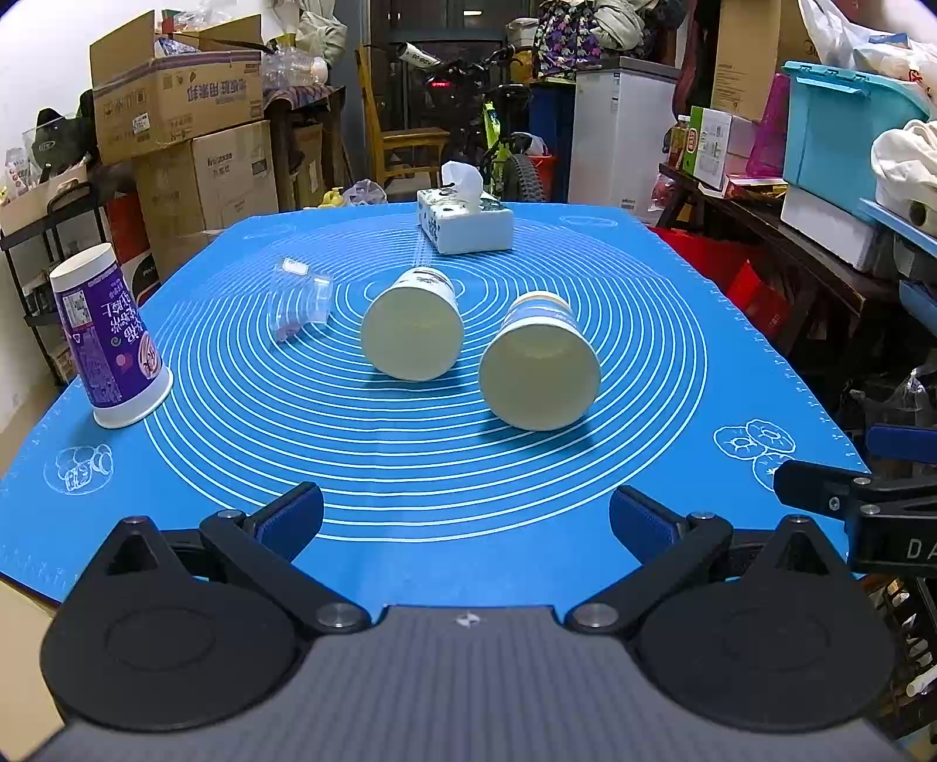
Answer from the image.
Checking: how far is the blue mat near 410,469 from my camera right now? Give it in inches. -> 9.4 inches
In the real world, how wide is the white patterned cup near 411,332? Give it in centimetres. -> 6.8 centimetres
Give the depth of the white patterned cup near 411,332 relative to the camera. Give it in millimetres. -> 280 millimetres
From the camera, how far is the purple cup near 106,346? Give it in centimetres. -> 22.6 centimetres
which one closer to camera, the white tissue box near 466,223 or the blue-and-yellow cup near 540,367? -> The blue-and-yellow cup
